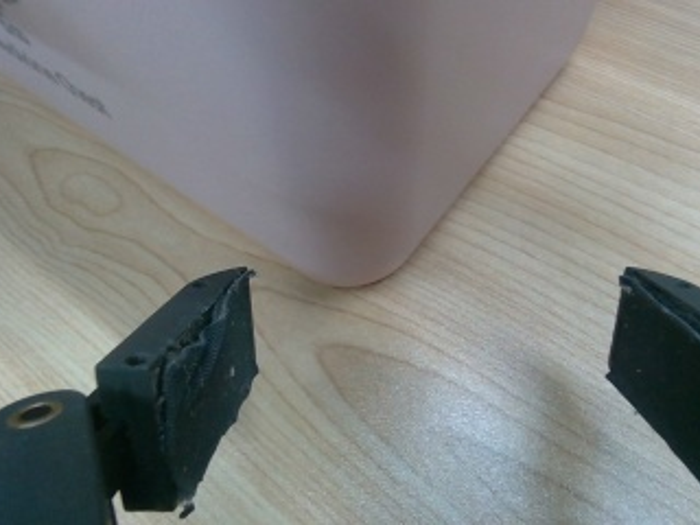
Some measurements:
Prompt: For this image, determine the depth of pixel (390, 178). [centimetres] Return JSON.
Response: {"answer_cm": 10.3}

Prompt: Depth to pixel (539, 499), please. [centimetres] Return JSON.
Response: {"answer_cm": 10.3}

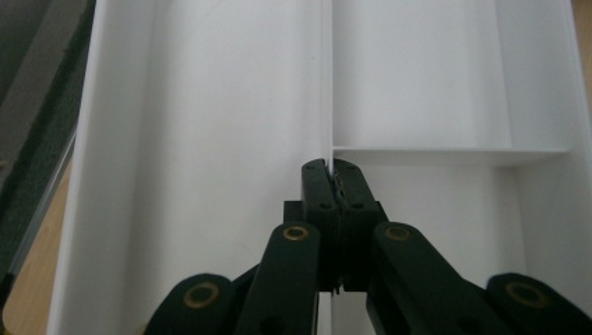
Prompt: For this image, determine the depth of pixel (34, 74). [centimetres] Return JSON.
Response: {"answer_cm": 125.0}

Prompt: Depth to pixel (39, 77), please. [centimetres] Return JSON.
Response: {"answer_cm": 124.1}

